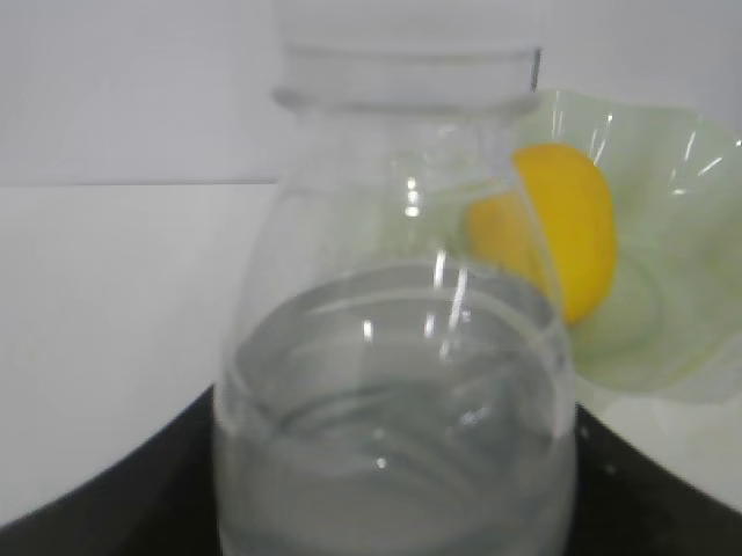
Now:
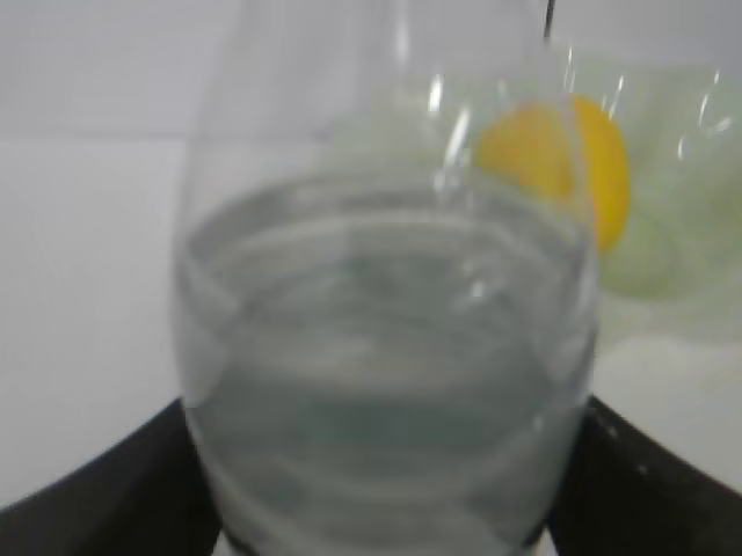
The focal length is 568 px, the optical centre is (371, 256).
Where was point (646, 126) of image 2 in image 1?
[635, 167]
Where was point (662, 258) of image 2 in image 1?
[652, 310]
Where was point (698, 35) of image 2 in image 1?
[688, 68]
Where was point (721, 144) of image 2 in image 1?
[710, 187]
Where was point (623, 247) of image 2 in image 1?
[613, 297]
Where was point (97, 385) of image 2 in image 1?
hidden
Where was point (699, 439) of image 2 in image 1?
hidden
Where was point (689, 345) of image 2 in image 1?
[677, 405]
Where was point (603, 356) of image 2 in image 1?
hidden
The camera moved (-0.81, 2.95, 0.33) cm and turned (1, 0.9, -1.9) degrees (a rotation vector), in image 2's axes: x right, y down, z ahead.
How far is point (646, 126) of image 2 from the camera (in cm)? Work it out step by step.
Same point in image 1: (635, 167)
Lens distortion: small
Corrected for the turn = (635, 167) rotated by (-1, -0.9, 1.9) degrees = (626, 186)
Disparity in y = 186 - 126 = 60 px
Pixels from centre = 186 - 256 = -70 px
Depth = (focal length * move down - pixels from centre * move ahead) / disparity = (568 * 2.95 - (-70) * 0.33) / 60 = (1675.6 - (-23.1)) / 60 = 1698.7 / 60 = 28.3 cm
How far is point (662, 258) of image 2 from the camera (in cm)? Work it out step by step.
Same point in image 1: (652, 310)
Lens distortion: small
Corrected for the turn = (652, 310) rotated by (-1, -0.9, 1.9) degrees = (639, 329)
Disparity in y = 329 - 258 = 71 px
Pixels from centre = 329 - 256 = 73 px
Depth = (focal length * move down - pixels from centre * move ahead) / disparity = (568 * 2.95 - 73 * 0.33) / 71 = (1675.6 - 24.09) / 71 = 1651.51 / 71 = 23.3 cm
